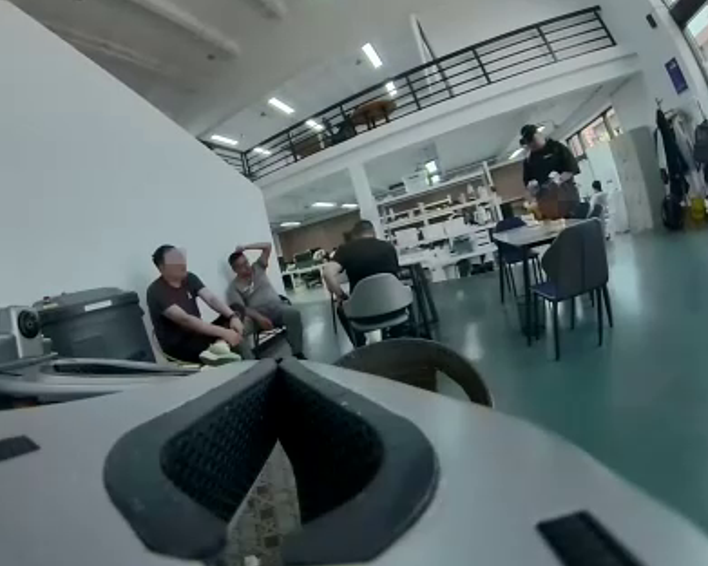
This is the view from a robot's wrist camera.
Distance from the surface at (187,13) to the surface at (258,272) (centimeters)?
Approx. 531.6 centimeters
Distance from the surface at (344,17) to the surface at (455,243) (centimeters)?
Approx. 489.8 centimeters
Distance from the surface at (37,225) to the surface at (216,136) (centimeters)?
Approx. 633.4 centimeters
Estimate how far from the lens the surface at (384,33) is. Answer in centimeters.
Approx. 443.2 centimeters
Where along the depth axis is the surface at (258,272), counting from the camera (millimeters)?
Approx. 2507 millimeters
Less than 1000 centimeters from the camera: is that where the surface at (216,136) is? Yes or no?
Yes
